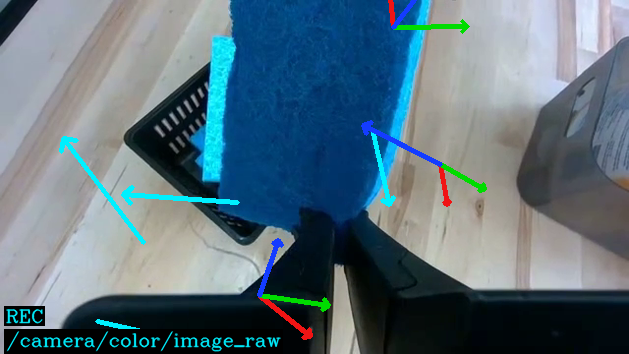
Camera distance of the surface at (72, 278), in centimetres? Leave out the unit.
22.9

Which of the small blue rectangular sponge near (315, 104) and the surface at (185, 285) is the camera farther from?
surface at (185, 285)

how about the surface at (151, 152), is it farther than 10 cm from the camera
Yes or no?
Yes.

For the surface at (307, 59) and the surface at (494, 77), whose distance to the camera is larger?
surface at (494, 77)

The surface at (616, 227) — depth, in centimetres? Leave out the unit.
24.1

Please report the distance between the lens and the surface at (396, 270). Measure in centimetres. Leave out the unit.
6.6

